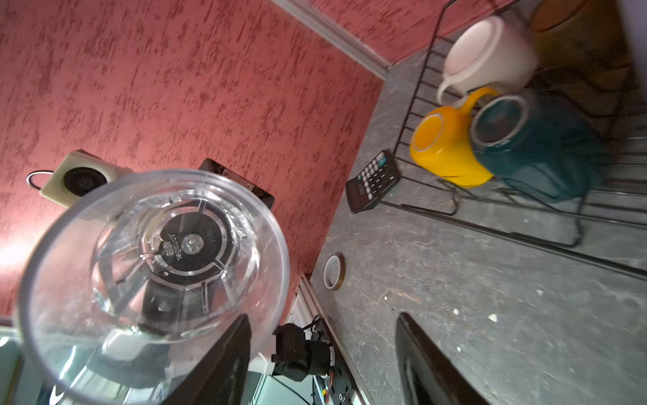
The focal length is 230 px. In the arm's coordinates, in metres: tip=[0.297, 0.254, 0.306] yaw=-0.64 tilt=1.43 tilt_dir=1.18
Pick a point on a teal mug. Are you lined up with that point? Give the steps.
Teal mug: at (537, 146)
Where the gripper would land if lowered straight down: (612, 387)
Error right in the image: about 0.091 m (measured in the arm's xy plane; from this camera angle, the point appears left of the landing spot)
Error up in the image: about 0.135 m
Image right, in the arm's axes = (cos(yaw), sin(yaw)) = (cos(-0.64), sin(-0.64)) = (0.802, -0.597)
Image up, in the arm's axes = (-sin(yaw), cos(yaw)) = (0.597, 0.802)
Move = error right * image right + error up * image up = 0.091 * (0.802, -0.597) + 0.135 * (0.597, 0.802) = (0.154, 0.054) m
Goal = tip + move = (0.297, 0.254) + (0.154, 0.054) = (0.451, 0.308) m
Distance to move = sqrt(0.154^2 + 0.054^2) = 0.163 m
Lined up (within 0.02 m)? 0.163 >= 0.02, so no
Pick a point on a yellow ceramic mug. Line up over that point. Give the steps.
Yellow ceramic mug: at (441, 148)
Where the gripper would land if lowered straight down: (612, 387)
Error right in the image: about 0.031 m (measured in the arm's xy plane; from this camera angle, the point appears left of the landing spot)
Error up in the image: about 0.213 m
Image right, in the arm's axes = (cos(yaw), sin(yaw)) = (cos(-0.64), sin(-0.64)) = (0.802, -0.597)
Image up, in the arm's axes = (-sin(yaw), cos(yaw)) = (0.597, 0.802)
Move = error right * image right + error up * image up = 0.031 * (0.802, -0.597) + 0.213 * (0.597, 0.802) = (0.152, 0.152) m
Goal = tip + move = (0.297, 0.254) + (0.152, 0.152) = (0.449, 0.406) m
Distance to move = sqrt(0.152^2 + 0.152^2) = 0.215 m
Lined up before the move (within 0.02 m)? 0.215 >= 0.02, so no
